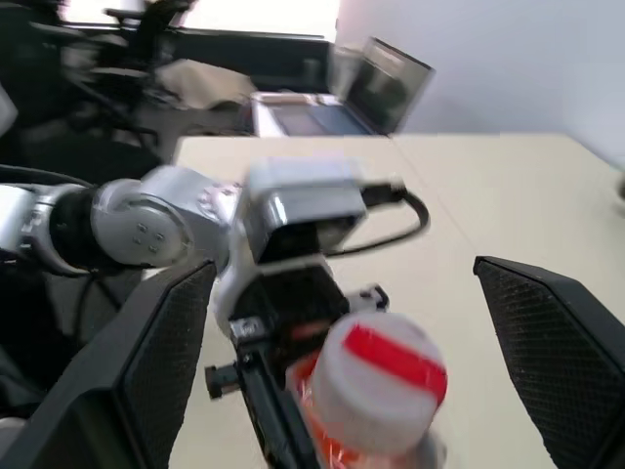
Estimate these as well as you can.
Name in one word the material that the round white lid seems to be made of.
Plastic
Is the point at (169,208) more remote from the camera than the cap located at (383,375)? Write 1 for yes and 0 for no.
1
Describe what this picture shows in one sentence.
A robot arm with a black gripper and a boxy silver device on its wrist is at a pale table beside a bottle with a white, red-striped lid, with a laptop in the blurry background and dark gripper fingers at the left and right edges.
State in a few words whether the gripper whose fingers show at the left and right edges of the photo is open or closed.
It's open.
